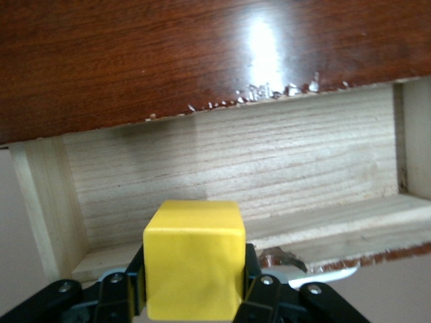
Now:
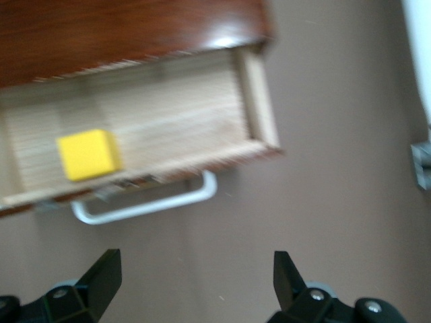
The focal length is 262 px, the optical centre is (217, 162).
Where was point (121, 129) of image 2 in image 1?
[226, 169]
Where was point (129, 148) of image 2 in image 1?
[235, 196]
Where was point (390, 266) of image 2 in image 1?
out of view
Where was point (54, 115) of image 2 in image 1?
[132, 144]
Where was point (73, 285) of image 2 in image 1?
on the gripper
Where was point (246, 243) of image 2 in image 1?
hidden
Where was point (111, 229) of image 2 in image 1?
hidden
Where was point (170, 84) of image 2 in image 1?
[301, 106]
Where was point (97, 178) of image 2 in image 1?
hidden
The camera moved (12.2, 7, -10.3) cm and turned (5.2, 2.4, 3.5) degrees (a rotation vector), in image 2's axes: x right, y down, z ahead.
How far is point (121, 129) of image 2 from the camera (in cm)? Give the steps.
Match in image 1: (226, 169)
Lens distortion: small
Corrected for the turn = (226, 169) rotated by (-5.2, -2.4, -3.5) degrees = (216, 193)
Parallax in x = 216 - 121 = 95 px
Pixels from centre = 216 - 217 = -1 px
Depth = (focal length × move right - pixels from centre × move ahead) / parallax = (262 × 12.2 - (-1) × (-10.3)) / 95 = (3196.4 - 10.3) / 95 = 3186.1 / 95 = 33.5 cm
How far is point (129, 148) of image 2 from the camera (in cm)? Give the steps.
Match in image 1: (235, 196)
Lens distortion: small
Corrected for the turn = (235, 196) rotated by (-5.2, -2.4, -3.5) degrees = (227, 220)
Parallax in x = 227 - 129 = 98 px
Pixels from centre = 227 - 217 = 10 px
Depth = (focal length × move right - pixels from centre × move ahead) / parallax = (262 × 12.2 - 10 × (-10.3)) / 98 = (3196.4 - (-103)) / 98 = 3299.4 / 98 = 33.7 cm
